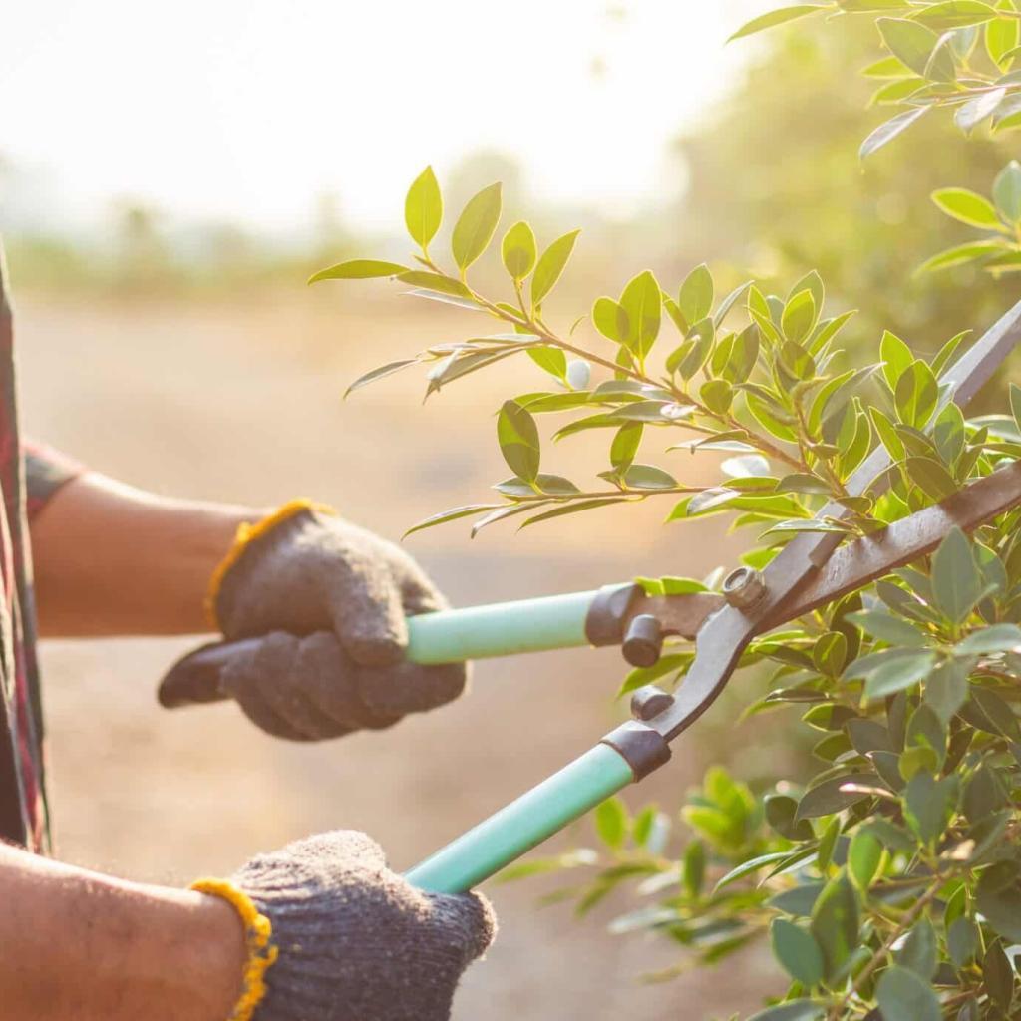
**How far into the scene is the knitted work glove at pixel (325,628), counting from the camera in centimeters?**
Approximately 98.0cm.

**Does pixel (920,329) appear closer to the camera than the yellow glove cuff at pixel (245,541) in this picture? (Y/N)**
N

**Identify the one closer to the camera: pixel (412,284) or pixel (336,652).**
Pixel (412,284).

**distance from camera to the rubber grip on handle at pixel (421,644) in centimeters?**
Close to 91.9cm.

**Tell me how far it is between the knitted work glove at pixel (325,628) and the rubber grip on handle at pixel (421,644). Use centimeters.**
The distance is about 7.8cm.

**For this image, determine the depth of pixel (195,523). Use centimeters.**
The camera is 105.1cm from pixel (195,523).

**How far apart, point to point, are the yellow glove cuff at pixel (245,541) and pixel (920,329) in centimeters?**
That's roughly 43.5cm.

